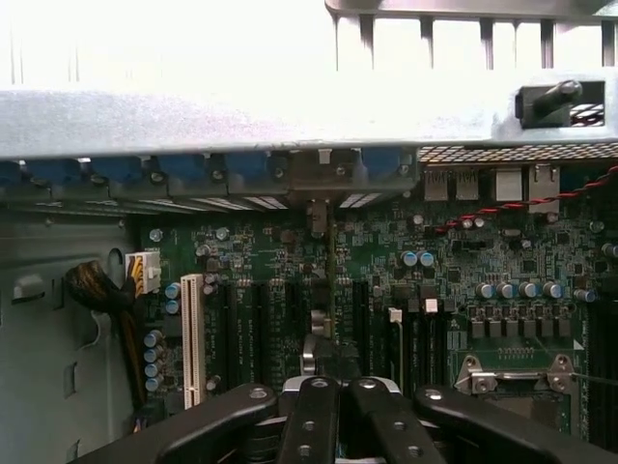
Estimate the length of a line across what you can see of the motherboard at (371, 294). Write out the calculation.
Real size ≈ 26.5 cm
Edge pixels: (162, 282), (588, 308)
Size in pixels = √((588 − 162)² + (308 − 282)²) = 427 px
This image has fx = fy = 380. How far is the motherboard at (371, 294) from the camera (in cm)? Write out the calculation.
Depth = focal length × real size ÷ size in pixels = 380 × 26.5 ÷ 427 = 23.6 cm
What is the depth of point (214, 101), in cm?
8.5
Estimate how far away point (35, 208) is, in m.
0.147
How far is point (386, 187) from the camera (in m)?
0.127
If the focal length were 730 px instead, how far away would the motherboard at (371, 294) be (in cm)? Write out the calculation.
Depth = focal length × real size ÷ size in pixels = 730 × 26.5 ÷ 427 = 45.3 cm
